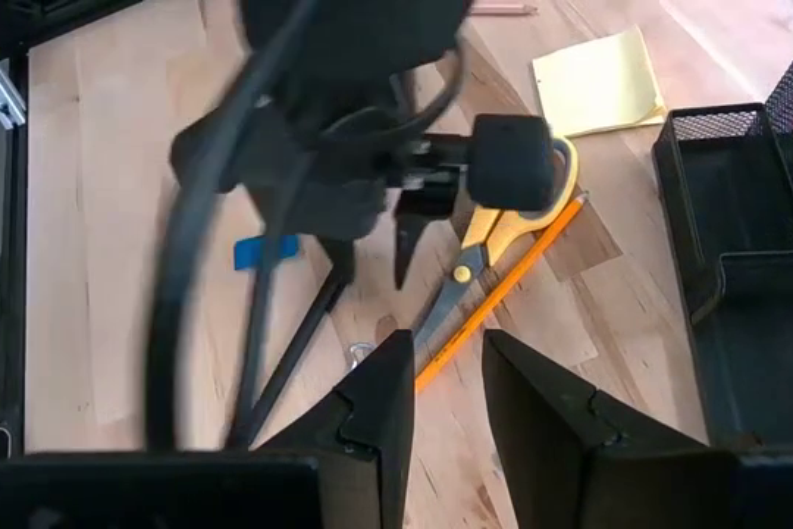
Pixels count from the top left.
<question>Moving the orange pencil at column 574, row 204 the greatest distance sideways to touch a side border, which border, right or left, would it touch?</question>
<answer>left</answer>
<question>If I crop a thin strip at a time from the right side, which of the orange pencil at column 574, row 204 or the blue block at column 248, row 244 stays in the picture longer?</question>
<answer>the blue block</answer>
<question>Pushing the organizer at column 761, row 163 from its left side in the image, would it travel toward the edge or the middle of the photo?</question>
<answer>the edge</answer>
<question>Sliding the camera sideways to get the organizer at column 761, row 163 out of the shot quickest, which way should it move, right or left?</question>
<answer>left</answer>
